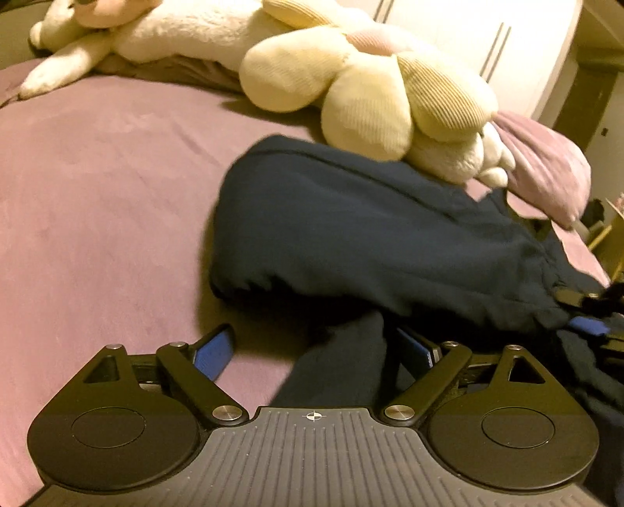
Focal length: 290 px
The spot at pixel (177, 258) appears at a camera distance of 18 cm.
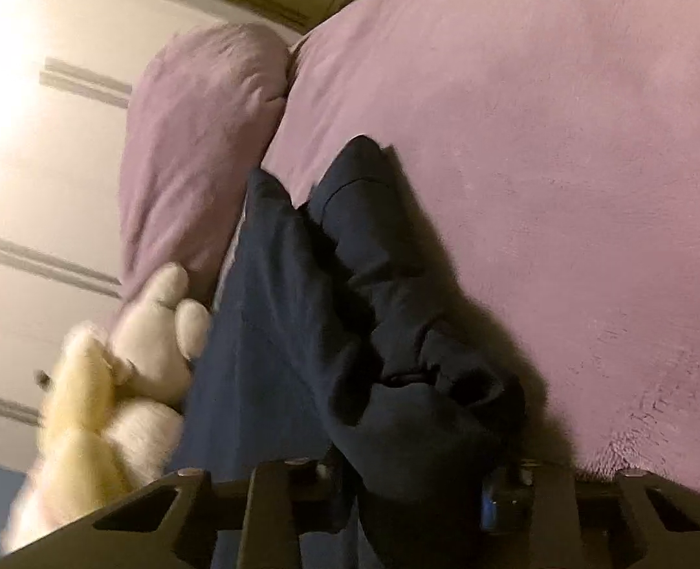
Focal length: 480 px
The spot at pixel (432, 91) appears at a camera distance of 21 cm.
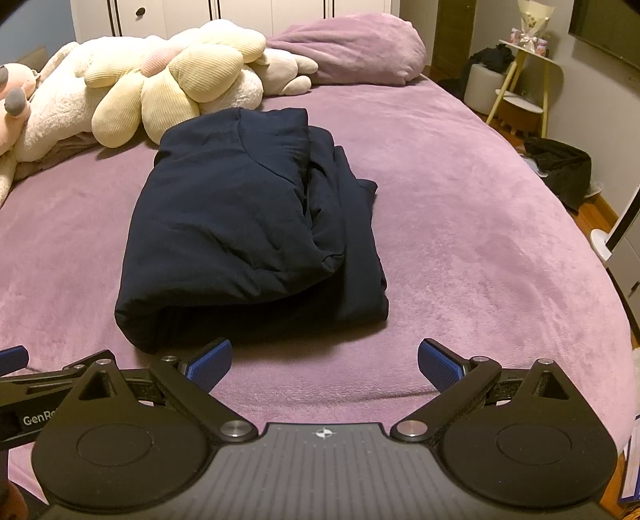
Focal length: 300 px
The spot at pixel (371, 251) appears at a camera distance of 28 cm.
